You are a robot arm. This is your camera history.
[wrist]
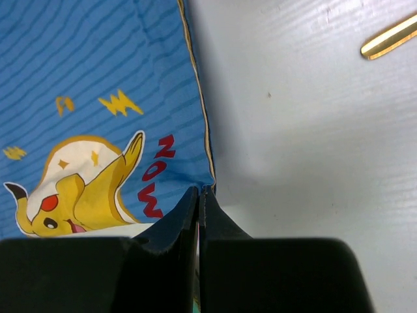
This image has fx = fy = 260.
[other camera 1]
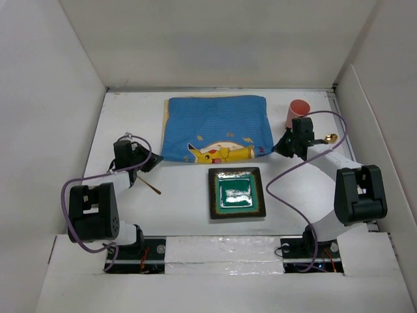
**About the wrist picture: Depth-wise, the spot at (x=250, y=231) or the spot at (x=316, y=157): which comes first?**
The spot at (x=316, y=157).

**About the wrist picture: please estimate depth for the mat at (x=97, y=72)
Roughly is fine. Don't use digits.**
Twenty-two centimetres.

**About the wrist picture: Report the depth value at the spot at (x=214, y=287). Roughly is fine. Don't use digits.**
Three centimetres.

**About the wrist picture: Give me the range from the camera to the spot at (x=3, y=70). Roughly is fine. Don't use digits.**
Twenty-eight centimetres.

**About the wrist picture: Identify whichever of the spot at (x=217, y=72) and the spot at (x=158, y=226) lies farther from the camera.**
The spot at (x=217, y=72).

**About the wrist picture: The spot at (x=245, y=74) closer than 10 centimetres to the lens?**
Nope.

